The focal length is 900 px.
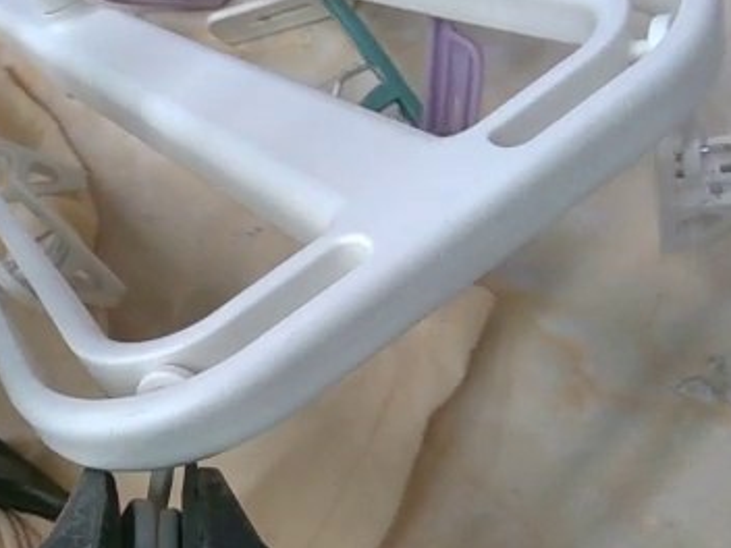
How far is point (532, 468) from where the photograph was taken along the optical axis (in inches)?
8.83

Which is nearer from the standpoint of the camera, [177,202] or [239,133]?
[239,133]

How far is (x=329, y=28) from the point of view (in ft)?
0.999

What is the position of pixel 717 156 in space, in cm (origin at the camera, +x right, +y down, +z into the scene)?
(7.6, -2.5, 21.9)

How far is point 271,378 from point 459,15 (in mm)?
110

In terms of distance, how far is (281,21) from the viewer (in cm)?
30.8

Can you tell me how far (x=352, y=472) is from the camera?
0.231m

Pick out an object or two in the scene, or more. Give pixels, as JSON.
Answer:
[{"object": "hanger", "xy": [310, 165]}]

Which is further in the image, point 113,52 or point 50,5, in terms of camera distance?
point 50,5

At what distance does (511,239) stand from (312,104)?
55 mm

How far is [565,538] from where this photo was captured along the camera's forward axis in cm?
21.5

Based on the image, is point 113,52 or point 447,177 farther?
point 113,52

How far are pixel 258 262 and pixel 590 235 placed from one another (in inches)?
3.93

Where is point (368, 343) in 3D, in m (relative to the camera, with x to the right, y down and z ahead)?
(0.000, 0.010, 0.130)

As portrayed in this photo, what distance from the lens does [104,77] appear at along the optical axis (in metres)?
0.212

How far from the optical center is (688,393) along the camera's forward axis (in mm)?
215

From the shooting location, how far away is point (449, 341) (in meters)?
0.236

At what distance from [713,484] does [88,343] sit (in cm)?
14.0
